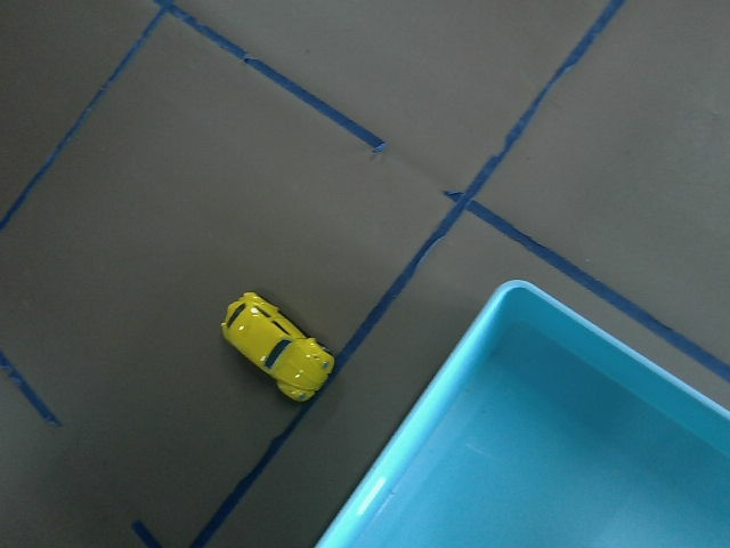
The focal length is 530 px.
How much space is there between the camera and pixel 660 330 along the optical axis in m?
0.379

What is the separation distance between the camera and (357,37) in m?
0.496

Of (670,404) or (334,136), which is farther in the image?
(334,136)

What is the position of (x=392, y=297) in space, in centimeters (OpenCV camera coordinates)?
(2.2, 2.1, 43.8)

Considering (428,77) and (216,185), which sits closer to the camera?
(428,77)

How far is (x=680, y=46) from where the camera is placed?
1.355ft

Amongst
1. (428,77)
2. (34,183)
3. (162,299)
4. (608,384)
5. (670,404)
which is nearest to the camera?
(670,404)

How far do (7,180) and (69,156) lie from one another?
8.5 centimetres

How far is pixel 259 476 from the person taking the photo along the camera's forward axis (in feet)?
1.446

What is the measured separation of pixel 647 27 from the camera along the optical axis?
16.63 inches

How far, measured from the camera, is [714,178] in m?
0.388

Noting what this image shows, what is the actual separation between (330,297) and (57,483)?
31.7cm

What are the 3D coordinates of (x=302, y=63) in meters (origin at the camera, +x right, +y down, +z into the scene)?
(-0.061, -0.201, 0.507)

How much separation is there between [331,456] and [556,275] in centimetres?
22.9

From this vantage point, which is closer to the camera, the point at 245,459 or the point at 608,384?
the point at 608,384

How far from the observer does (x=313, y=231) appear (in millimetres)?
469

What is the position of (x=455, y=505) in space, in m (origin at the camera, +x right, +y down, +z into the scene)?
(0.066, 0.173, 0.392)

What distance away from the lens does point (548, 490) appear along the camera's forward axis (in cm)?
37.7

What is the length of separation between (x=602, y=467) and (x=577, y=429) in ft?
0.095

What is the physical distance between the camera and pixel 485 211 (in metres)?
0.431

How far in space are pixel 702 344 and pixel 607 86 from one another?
211mm

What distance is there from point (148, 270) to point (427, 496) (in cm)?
32.7

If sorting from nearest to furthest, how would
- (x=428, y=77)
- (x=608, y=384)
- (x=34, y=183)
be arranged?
1. (x=608, y=384)
2. (x=428, y=77)
3. (x=34, y=183)
